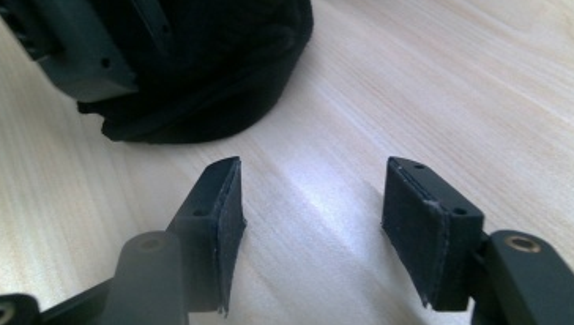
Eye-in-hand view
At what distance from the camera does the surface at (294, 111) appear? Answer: 13.3 cm, roughly.
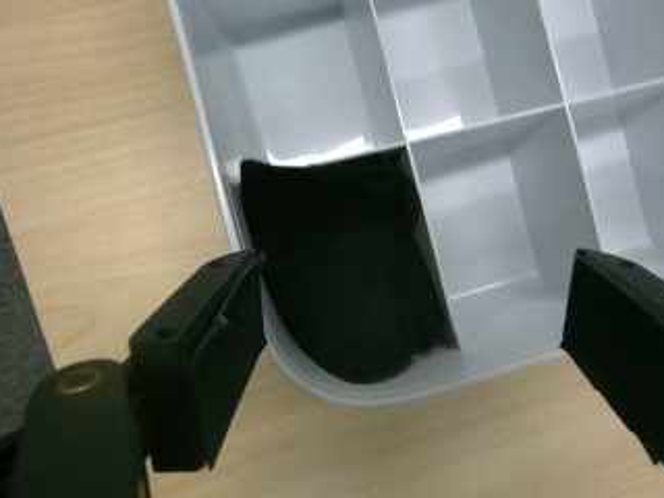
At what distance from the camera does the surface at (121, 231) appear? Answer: 20.5 cm, roughly.
